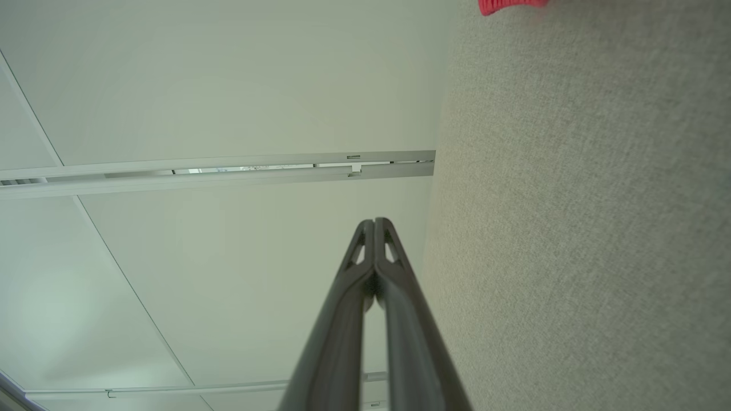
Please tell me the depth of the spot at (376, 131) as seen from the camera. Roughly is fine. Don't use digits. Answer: seventy-one centimetres
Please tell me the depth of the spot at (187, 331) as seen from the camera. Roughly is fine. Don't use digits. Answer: ninety-nine centimetres
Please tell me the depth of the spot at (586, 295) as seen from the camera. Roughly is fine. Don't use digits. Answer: fifteen centimetres
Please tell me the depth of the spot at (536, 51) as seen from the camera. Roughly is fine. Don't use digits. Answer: eighteen centimetres
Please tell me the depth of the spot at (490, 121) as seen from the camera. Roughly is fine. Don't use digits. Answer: twenty-four centimetres
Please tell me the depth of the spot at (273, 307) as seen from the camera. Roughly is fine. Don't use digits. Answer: ninety-seven centimetres
